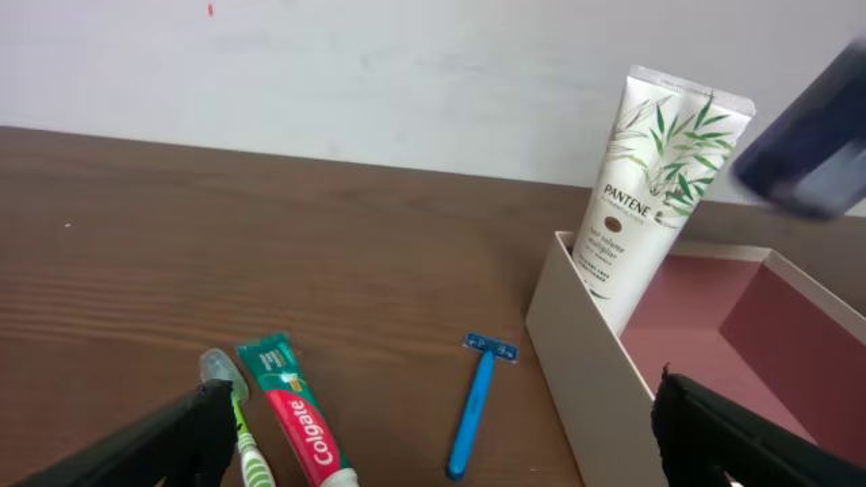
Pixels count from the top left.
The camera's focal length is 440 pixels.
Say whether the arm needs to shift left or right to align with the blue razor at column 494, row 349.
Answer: Right
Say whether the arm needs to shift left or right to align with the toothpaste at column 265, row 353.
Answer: Left
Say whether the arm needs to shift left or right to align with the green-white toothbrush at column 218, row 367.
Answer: Left
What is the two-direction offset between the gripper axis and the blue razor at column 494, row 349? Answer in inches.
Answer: 2 in right, 6 in down
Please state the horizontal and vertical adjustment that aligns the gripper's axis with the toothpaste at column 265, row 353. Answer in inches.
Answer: 4 in left, 5 in down
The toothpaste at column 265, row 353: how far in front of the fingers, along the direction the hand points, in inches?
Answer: About 6 in
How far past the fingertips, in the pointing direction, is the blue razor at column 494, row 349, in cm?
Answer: About 19 cm
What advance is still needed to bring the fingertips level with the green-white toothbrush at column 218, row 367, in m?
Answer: About 0.13 m
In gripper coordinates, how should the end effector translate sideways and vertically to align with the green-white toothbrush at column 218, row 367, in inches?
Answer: 5 in left, 4 in down
